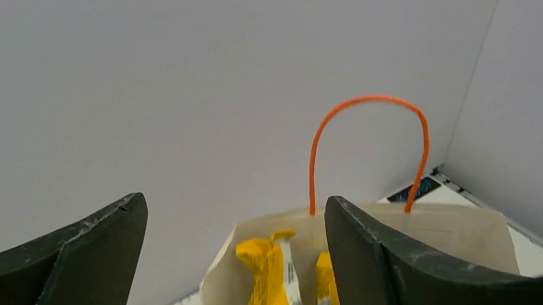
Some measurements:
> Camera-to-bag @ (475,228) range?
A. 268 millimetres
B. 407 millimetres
A.
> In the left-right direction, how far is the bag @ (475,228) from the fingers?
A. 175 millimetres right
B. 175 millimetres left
A.
